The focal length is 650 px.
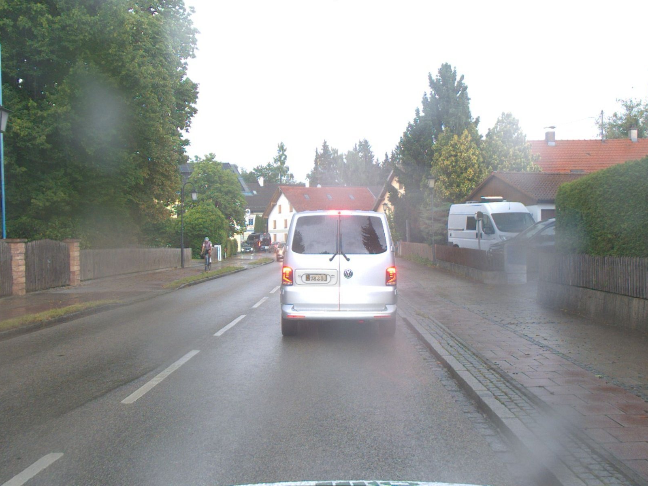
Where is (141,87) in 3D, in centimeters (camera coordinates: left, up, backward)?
(589, 478, -2112)

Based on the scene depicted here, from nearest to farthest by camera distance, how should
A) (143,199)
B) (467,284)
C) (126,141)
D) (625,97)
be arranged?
(467,284) < (126,141) < (143,199) < (625,97)

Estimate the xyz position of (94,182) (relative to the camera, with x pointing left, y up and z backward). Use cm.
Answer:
(750, 189, -2144)

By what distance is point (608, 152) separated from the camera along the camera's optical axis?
4279 centimetres

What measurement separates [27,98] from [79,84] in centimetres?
286

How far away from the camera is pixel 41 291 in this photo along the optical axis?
19.1 metres

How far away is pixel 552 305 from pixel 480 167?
21.8 m

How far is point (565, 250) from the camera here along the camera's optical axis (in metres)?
13.5

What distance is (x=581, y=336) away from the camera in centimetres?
944

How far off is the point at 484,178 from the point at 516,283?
47.9ft

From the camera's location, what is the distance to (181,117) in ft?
108

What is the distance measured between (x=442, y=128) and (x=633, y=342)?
109 ft

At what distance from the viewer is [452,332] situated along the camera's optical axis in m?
10.1

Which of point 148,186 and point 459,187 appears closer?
point 148,186

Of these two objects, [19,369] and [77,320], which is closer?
[19,369]

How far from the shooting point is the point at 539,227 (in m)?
21.8

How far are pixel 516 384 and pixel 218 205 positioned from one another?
58.0 metres

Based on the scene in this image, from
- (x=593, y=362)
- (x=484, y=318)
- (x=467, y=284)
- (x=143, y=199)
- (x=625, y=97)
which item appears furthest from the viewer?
(x=625, y=97)

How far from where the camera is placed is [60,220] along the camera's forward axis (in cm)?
2115

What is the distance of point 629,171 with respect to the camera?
33.6 ft

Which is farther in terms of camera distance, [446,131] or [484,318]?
[446,131]

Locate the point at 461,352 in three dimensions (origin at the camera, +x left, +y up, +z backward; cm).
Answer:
(-176, -134, -836)

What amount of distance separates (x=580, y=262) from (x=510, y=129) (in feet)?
78.6
